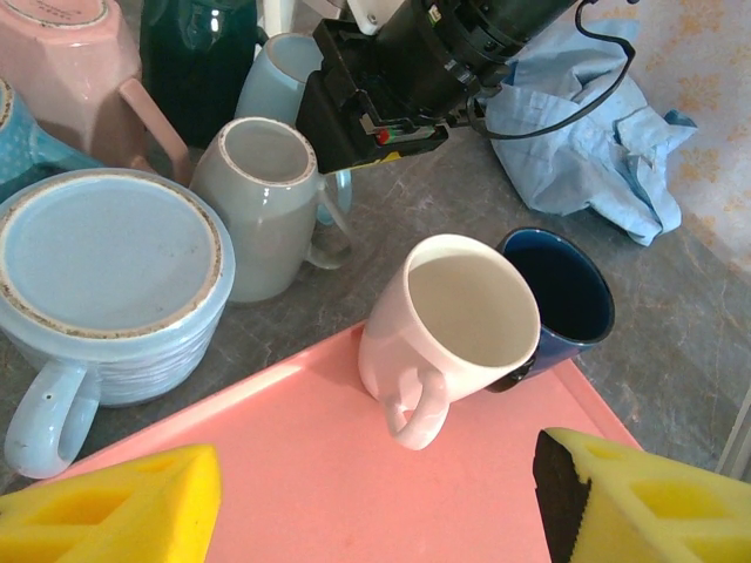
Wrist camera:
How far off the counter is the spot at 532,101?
Around 0.078 metres

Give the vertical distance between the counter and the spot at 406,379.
Around 0.071 metres

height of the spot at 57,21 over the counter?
Around 0.111 metres

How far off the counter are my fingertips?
Around 0.184 metres

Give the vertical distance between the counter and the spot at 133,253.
Around 0.083 metres

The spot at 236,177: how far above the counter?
Around 0.100 metres

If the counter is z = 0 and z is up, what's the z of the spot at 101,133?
Around 0.059 metres

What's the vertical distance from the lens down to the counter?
Around 0.274 metres

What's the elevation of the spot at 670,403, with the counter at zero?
Around 0.000 metres

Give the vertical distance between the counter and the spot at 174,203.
Around 0.085 metres

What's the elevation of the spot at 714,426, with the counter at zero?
Around 0.000 metres

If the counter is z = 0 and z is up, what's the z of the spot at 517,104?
Around 0.068 metres

